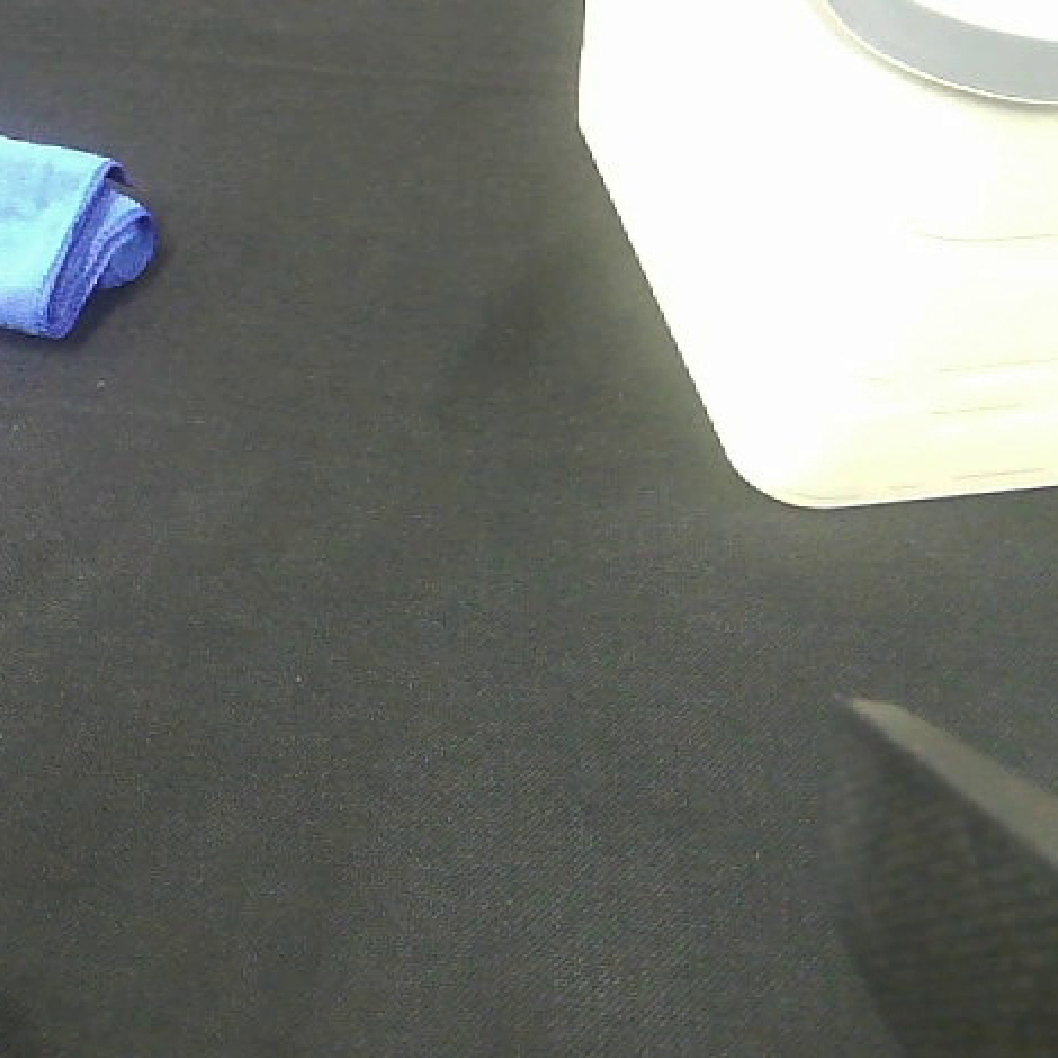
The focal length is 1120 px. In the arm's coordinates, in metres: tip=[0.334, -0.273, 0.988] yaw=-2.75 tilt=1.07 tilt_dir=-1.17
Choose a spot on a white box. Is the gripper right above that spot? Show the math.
White box: at (834, 271)
Going straight down, the gripper lands: below the picture
Offset right in the picture ≈ 0.136 m
Offset up in the picture ≈ 0.214 m
Picture right, in the arm's axes = (cos(yaw), sin(yaw)) = (cos(-2.75), sin(-2.75)) = (-0.924, -0.382)
Picture up, in the arm's axes = (-sin(yaw), cos(yaw)) = (0.382, -0.924)
Move = offset right × picture right + offset up × picture up = 0.136 × (-0.924, -0.382) + 0.214 × (0.382, -0.924) = (-0.044, -0.250) m
Goal = tip + move = (0.334, -0.273) + (-0.044, -0.250) = (0.290, -0.523) m
Length of the move = √((-0.044)² + (-0.250)²) = 0.254 m
Lined up (within 0.02 m)? 0.254 ≥ 0.02, so no
